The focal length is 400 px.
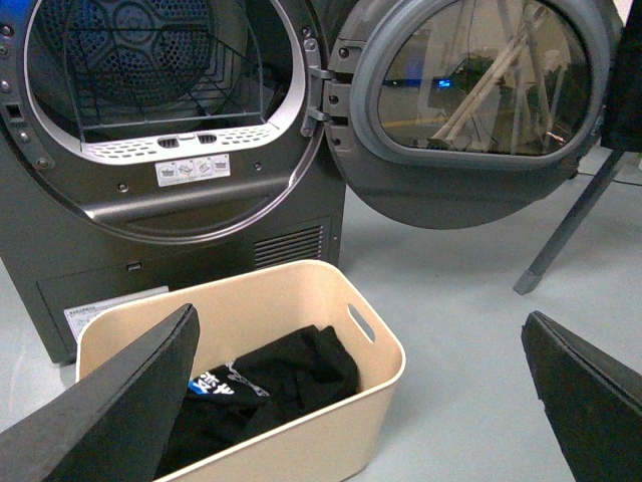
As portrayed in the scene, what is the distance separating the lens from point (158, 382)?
0.265 feet

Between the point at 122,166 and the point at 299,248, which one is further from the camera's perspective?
the point at 299,248

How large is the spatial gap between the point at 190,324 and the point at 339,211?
0.710 meters

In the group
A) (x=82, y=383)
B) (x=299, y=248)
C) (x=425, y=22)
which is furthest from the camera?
(x=299, y=248)

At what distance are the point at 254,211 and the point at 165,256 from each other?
17.3cm

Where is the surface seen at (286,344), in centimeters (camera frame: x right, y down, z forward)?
(-5.5, 15.7, 64.4)

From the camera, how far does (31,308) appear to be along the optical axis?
613mm

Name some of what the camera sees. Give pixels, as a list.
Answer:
- hamper (337,437)

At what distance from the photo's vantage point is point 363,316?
1.795 ft

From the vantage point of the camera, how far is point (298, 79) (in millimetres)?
671

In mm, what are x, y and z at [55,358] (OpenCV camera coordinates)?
(-448, 189, 670)

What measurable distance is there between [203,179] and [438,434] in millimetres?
550

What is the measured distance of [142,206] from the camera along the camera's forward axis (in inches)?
24.58

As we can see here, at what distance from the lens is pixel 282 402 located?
57.6 cm

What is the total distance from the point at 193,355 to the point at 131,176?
1.917 feet

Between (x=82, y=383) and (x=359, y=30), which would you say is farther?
(x=359, y=30)

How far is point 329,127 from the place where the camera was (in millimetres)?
673

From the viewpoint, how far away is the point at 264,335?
2.151 ft
